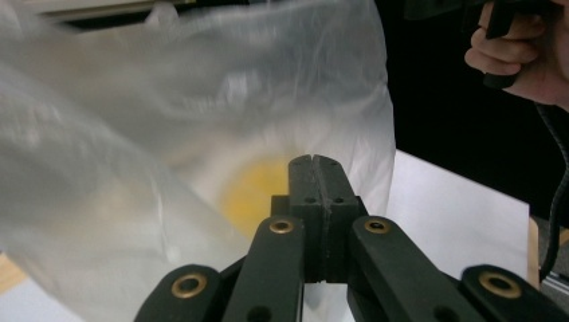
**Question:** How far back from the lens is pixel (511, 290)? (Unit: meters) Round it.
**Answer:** It's about 0.05 meters away.

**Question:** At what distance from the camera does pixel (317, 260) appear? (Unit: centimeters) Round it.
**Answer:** About 8 centimeters from the camera.

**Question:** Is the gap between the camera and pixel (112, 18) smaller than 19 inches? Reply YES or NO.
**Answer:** NO

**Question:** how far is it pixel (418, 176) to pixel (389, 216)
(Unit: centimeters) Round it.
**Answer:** Straight line: 14 centimeters.

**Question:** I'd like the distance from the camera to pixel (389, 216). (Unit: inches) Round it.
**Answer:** Its depth is about 18 inches.

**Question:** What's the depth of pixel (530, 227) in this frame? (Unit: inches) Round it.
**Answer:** The camera is 19 inches from pixel (530, 227).

